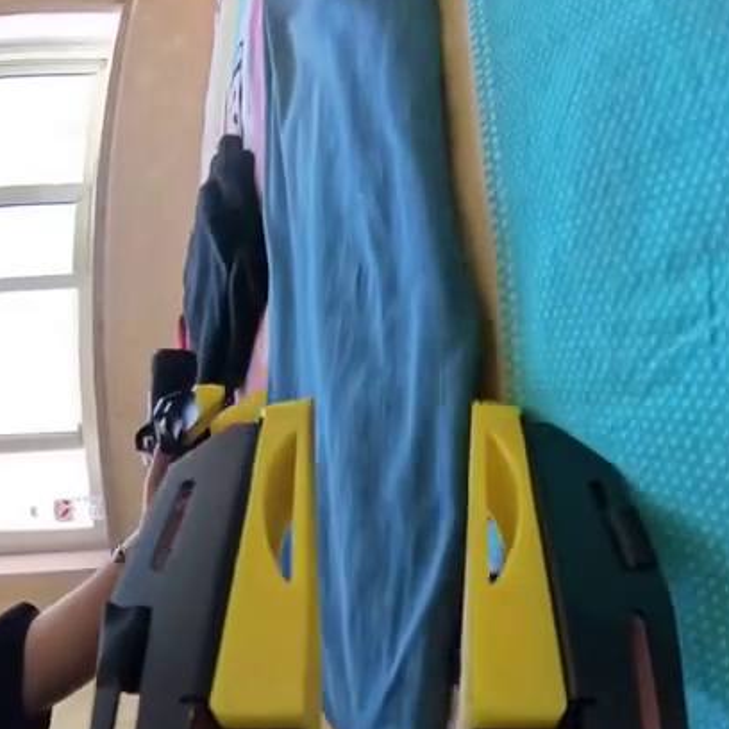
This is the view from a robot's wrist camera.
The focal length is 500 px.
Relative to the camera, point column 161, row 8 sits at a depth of 1.3m.
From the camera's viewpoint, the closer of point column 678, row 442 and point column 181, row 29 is point column 678, row 442.
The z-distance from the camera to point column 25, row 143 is 1.4m.
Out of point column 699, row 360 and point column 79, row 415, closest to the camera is point column 699, row 360.
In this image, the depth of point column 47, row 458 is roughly 1.4m.
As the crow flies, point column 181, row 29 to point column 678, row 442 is 1.8m.
